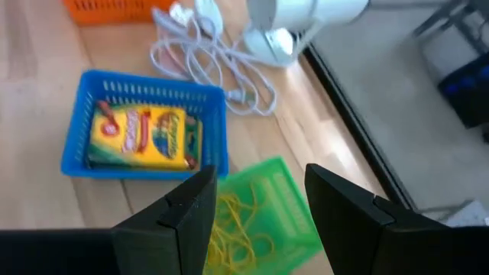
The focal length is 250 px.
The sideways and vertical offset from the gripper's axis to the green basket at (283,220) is 0.039 meters right and 0.156 meters down.
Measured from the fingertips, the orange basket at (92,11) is 0.349 meters away.
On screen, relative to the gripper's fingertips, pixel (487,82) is higher.
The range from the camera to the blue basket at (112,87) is 0.276 meters.
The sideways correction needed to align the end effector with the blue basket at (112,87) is 0.157 meters left.
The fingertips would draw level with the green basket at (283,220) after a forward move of 0.164 meters.
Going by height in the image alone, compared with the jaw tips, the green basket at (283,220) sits lower.
